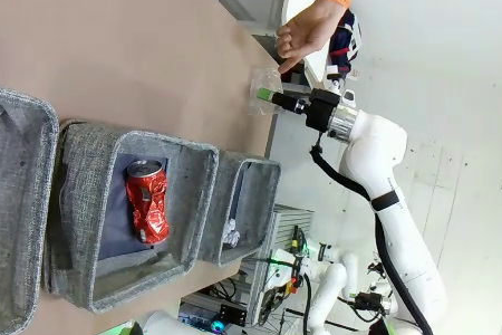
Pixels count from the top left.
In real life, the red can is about 5.0 in long.
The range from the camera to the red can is 21.7 in.
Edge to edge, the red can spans 2.0 in.
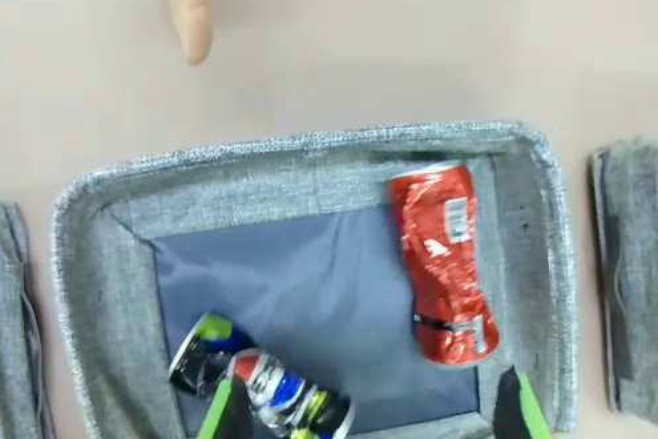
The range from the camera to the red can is 10.8 in.
